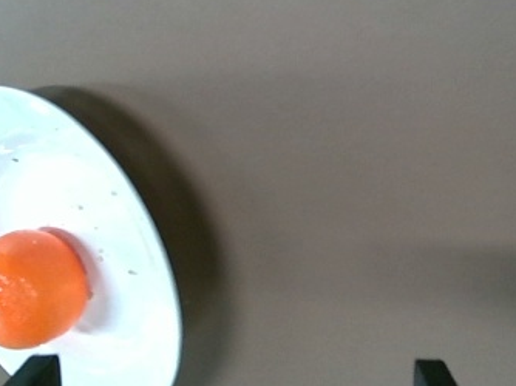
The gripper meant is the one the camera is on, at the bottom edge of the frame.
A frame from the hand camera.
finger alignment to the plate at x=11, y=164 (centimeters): left: 15.9 and up: 2.9
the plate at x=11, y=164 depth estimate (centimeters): 37.8
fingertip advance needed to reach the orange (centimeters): 17.8
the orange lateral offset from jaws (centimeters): left: 13.5
